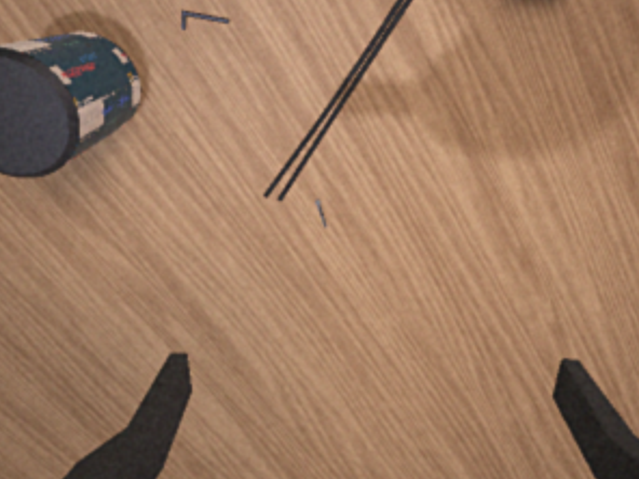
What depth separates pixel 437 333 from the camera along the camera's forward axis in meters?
0.476

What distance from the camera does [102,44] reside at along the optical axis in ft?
1.114

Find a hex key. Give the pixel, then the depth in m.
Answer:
(201, 16), 0.347 m

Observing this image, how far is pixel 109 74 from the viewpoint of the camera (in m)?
0.322

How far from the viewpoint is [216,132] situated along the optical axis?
389mm

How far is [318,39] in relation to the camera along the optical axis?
0.356m

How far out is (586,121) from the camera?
0.381m

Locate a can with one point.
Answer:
[39,100]

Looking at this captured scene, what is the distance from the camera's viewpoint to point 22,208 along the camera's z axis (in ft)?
1.383

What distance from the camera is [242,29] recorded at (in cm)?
35.3
